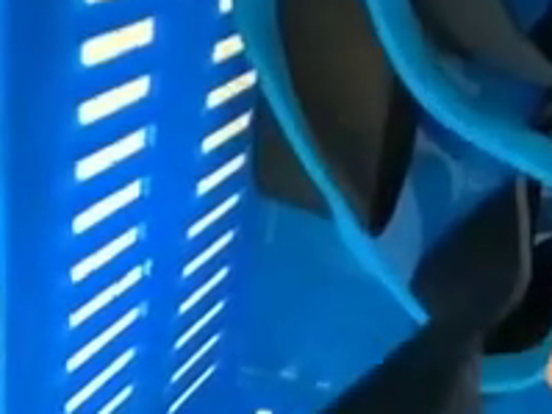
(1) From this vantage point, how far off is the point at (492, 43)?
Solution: About 0.101 m from the camera.
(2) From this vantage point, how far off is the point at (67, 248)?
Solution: About 0.112 m from the camera.
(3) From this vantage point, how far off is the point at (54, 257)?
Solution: About 0.110 m from the camera.
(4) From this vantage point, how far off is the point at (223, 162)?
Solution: About 0.138 m from the camera.
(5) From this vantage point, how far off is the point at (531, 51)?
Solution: About 0.099 m from the camera.
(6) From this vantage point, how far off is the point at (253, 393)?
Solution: About 0.170 m from the camera.
